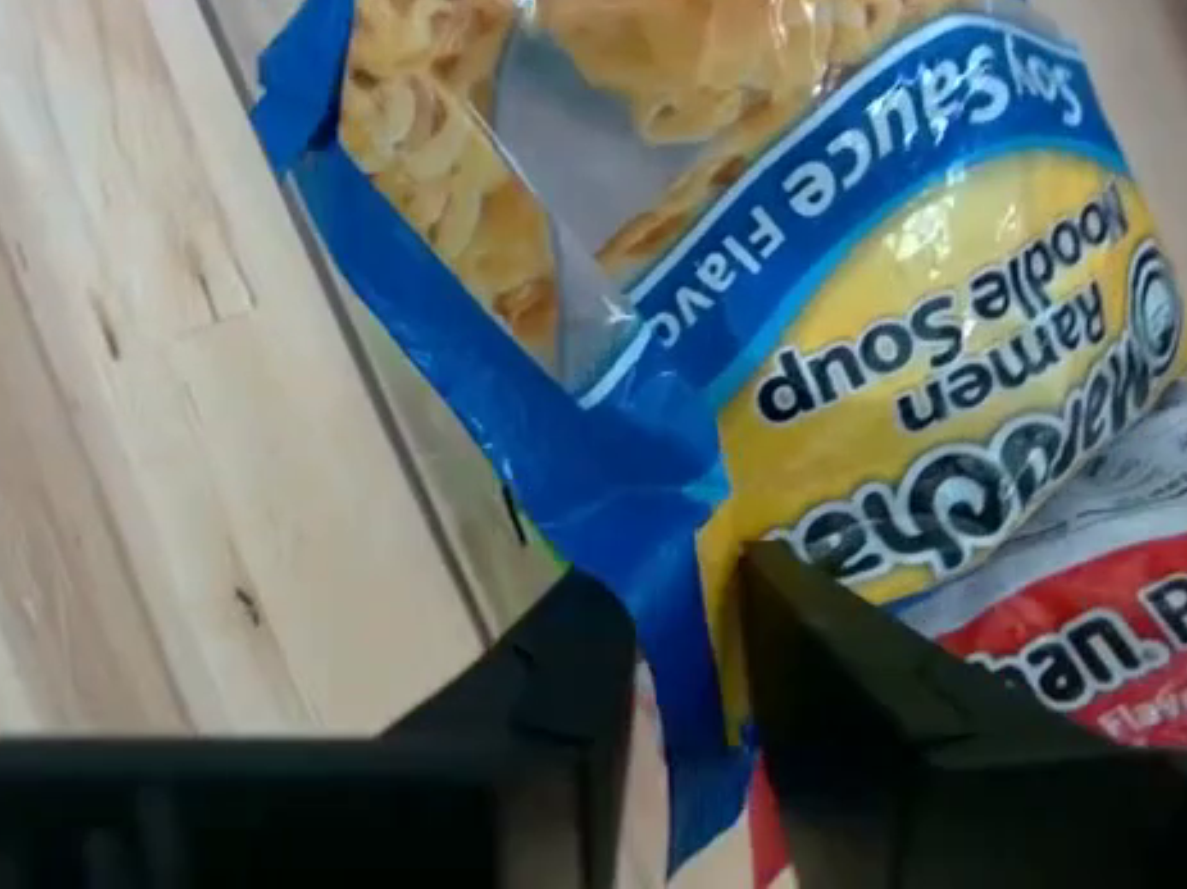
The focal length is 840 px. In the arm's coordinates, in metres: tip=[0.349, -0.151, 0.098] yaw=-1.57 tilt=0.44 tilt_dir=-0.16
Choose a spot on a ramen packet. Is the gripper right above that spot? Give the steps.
Ramen packet: at (726, 206)
Going straight down, the gripper lands at: (696, 569)
Error right in the image ≈ 0.003 m
Error up in the image ≈ 0.045 m
Image right, in the arm's axes = (cos(yaw), sin(yaw)) = (cos(-1.57), sin(-1.57)) = (0.001, -1.000)
Image up, in the arm's axes = (-sin(yaw), cos(yaw)) = (1.000, 0.001)
Move = error right · image right + error up · image up = 0.003 · (0.001, -1.000) + 0.045 · (1.000, 0.001) = (0.045, -0.003) m
Target = tip + move = (0.349, -0.151) + (0.045, -0.003) = (0.394, -0.154) m
Distance to move = √(0.045² + (-0.003)²) = 0.045 m
Lined up (within 0.02 m)? 0.045 ≥ 0.02, so no
